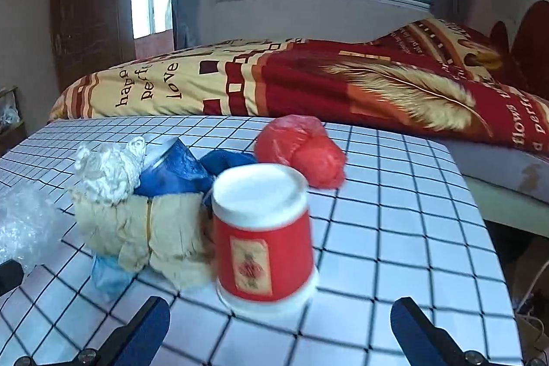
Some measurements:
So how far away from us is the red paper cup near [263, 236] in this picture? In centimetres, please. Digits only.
13.0
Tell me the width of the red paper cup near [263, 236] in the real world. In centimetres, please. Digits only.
5.6
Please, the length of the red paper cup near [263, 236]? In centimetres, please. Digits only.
9.7
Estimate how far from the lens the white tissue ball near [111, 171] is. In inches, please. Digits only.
5.9
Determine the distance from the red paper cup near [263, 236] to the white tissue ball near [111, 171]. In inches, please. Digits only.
4.4
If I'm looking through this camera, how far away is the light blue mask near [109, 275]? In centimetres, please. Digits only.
16.8
